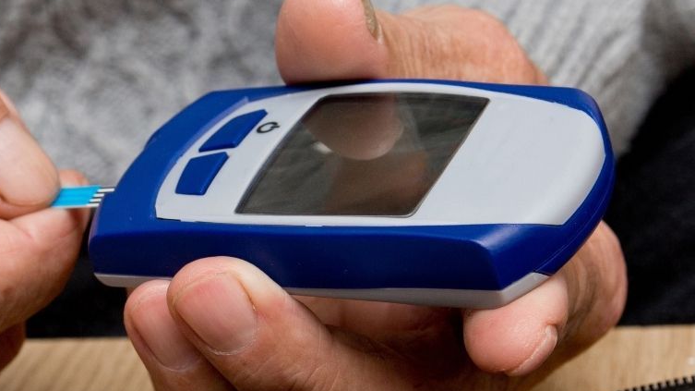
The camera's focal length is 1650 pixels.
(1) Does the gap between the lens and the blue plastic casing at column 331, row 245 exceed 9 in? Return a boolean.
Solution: true
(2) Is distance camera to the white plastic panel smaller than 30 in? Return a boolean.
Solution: true
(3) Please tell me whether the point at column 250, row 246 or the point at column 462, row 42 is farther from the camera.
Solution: the point at column 462, row 42
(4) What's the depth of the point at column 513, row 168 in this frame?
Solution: 12 in
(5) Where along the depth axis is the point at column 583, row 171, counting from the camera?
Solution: 11 in
